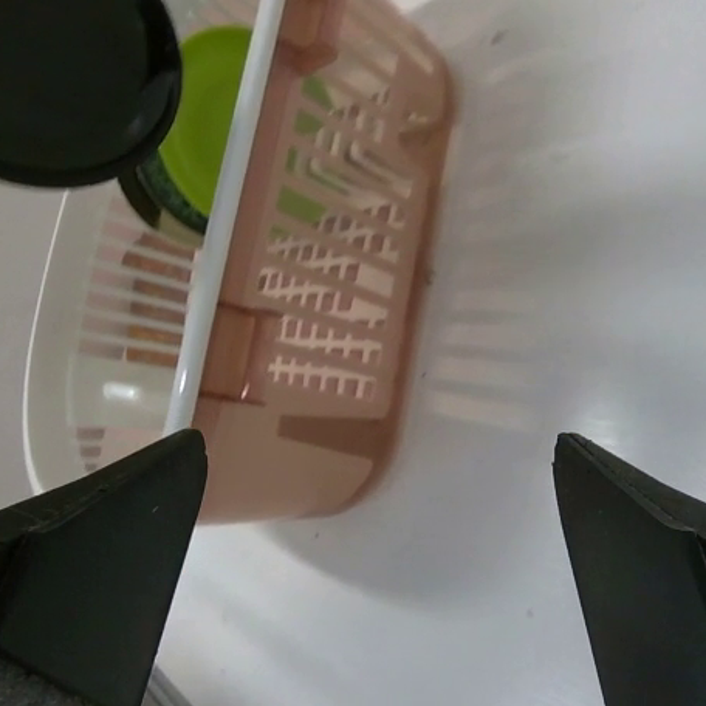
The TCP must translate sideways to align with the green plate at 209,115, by 0.130 metres left.
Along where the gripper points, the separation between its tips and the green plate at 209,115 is 0.324 metres.
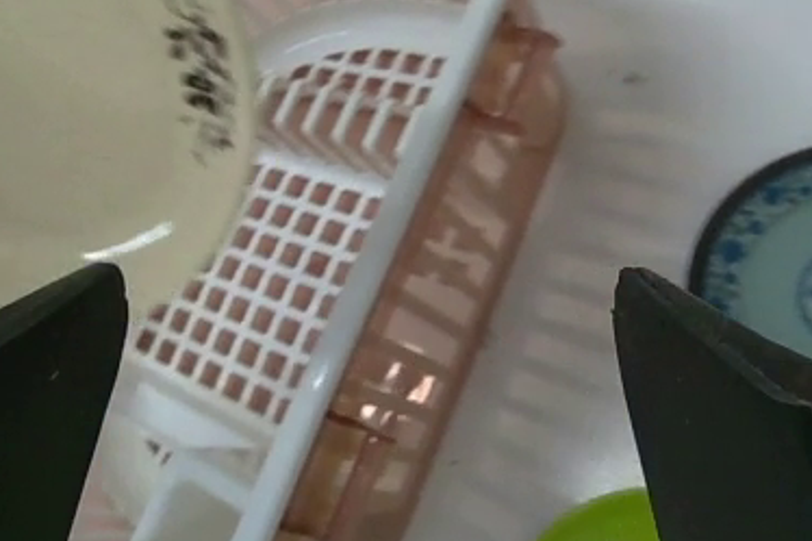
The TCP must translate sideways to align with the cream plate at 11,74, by 0.116 metres left.
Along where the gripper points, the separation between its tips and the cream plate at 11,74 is 0.112 metres.
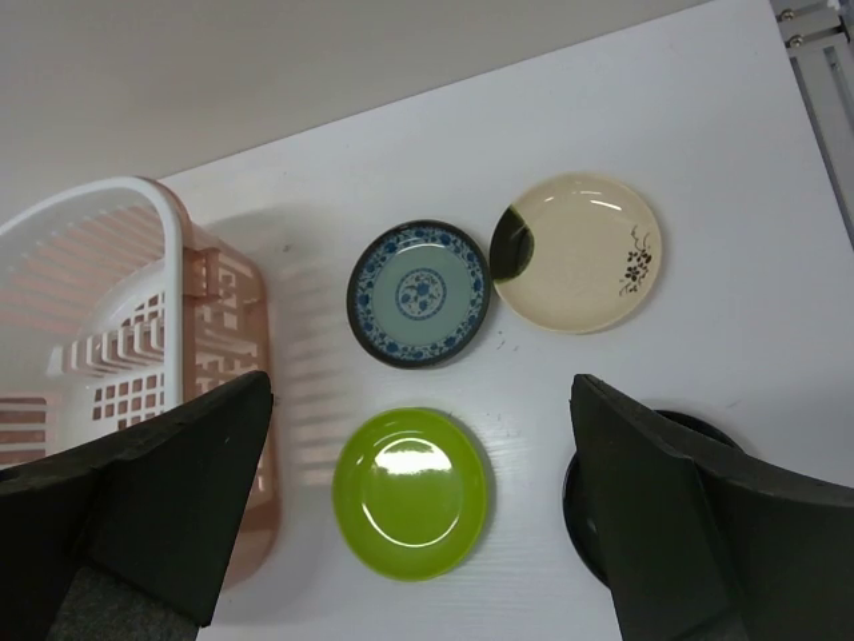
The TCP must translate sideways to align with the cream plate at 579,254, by 0.133 metres right.
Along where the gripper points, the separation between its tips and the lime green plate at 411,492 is 0.105 metres.
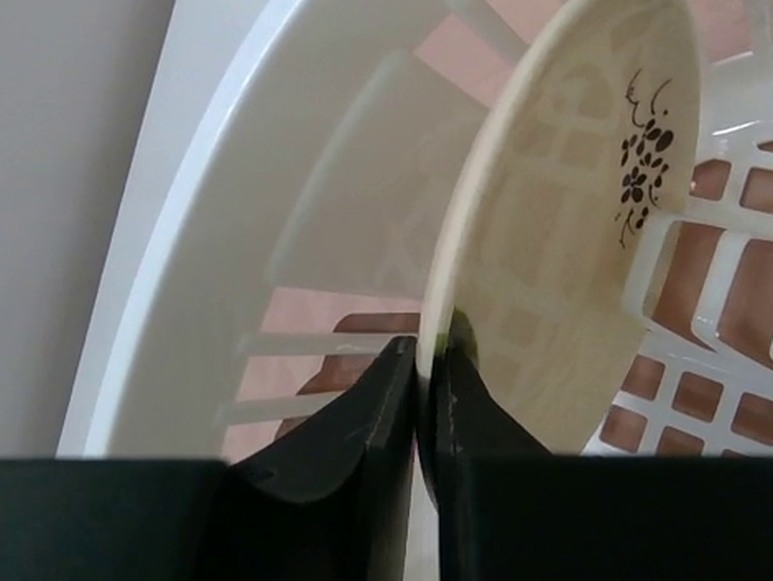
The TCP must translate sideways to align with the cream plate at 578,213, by 0.041 metres right.
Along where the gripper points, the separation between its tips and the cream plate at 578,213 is 0.052 metres.
